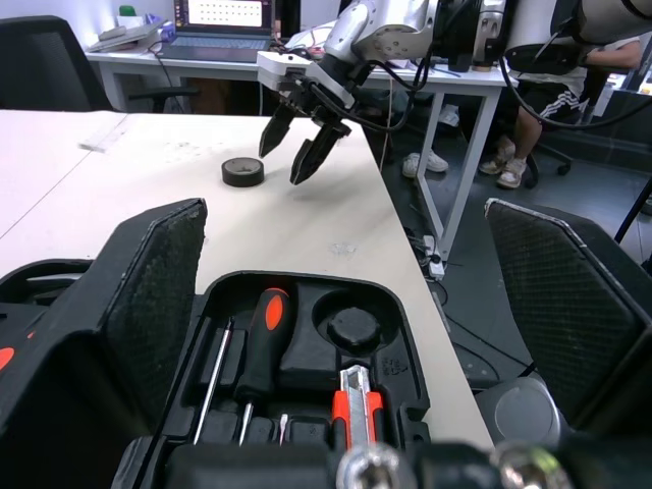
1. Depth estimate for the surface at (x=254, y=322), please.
268 millimetres
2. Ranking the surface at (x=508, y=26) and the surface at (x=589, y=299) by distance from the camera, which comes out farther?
the surface at (x=508, y=26)
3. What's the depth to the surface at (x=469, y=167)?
1322 millimetres
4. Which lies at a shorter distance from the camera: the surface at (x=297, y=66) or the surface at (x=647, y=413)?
the surface at (x=647, y=413)
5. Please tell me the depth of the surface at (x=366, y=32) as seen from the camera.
395 millimetres
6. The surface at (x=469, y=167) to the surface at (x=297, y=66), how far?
1047 millimetres
